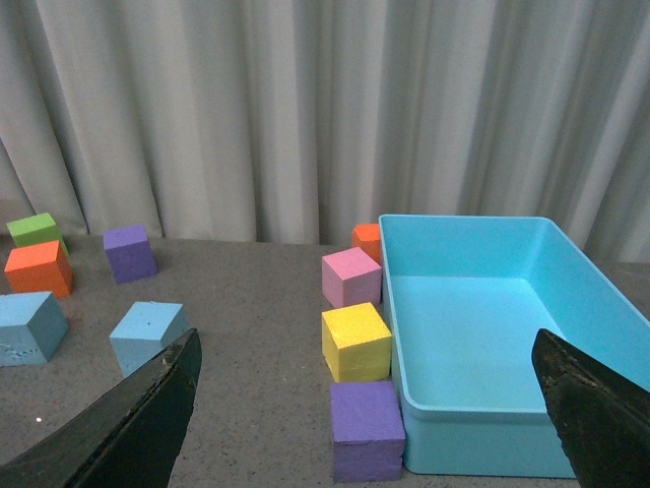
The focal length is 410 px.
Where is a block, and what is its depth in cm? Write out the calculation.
Location: (33, 319)
Edges: (34, 293), (34, 363)
Size in the image = 363 − 293 = 70 px
Physical size ≈ 8.1 cm
Depth = focal length × physical size / size in the image = 410 × 8.1 / 70 = 47.4 cm
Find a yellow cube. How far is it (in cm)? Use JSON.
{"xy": [358, 338], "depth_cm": 41.4}
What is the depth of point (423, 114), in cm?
65.0
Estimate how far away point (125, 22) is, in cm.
56.8
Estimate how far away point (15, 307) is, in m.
0.460
